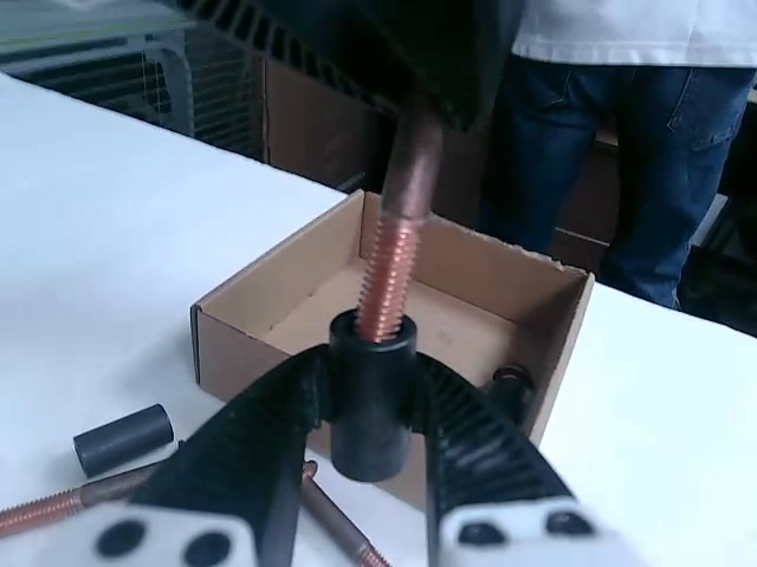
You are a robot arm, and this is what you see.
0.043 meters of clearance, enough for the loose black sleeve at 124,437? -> Yes.
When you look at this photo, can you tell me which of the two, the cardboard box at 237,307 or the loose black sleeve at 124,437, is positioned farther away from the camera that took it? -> cardboard box
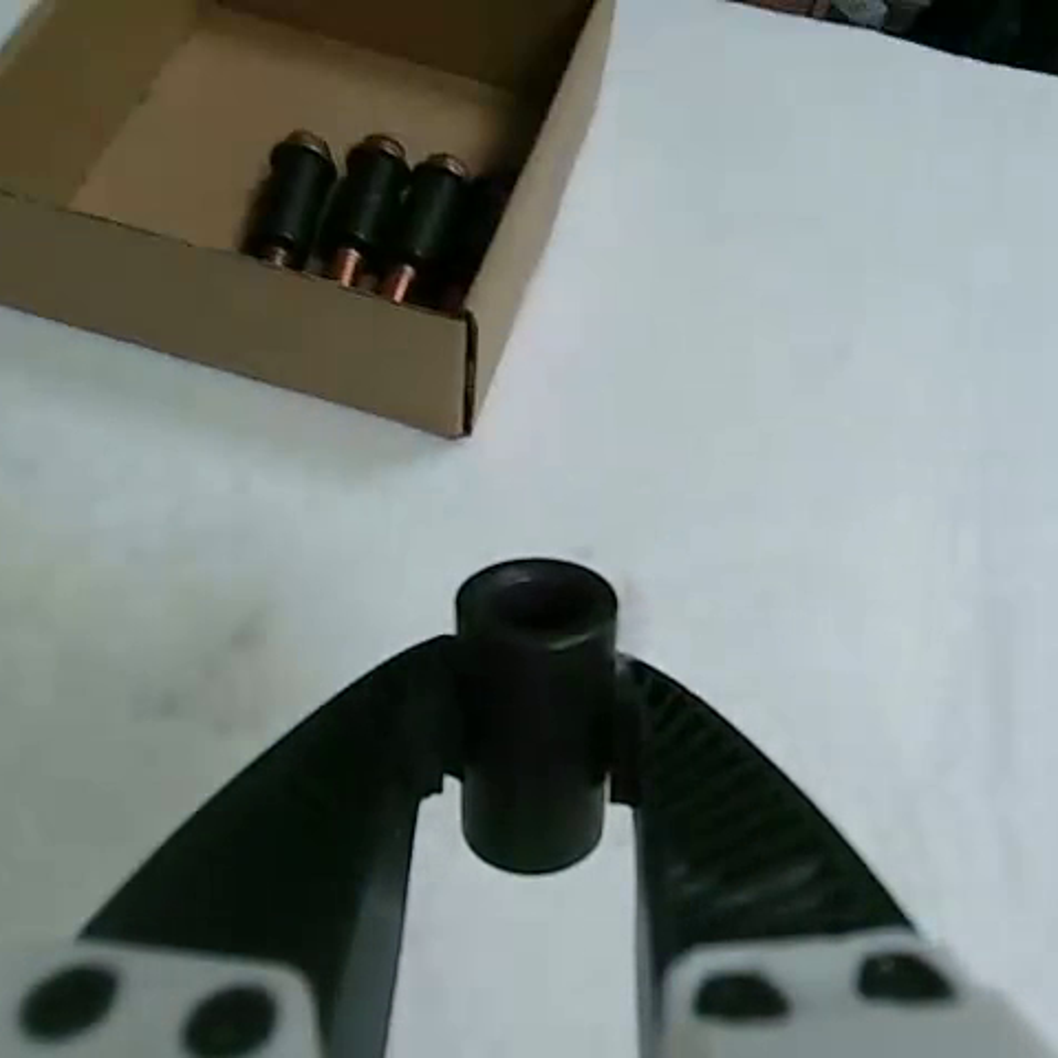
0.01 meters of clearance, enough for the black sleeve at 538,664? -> No.
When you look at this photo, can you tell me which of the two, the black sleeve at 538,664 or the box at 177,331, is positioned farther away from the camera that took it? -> box
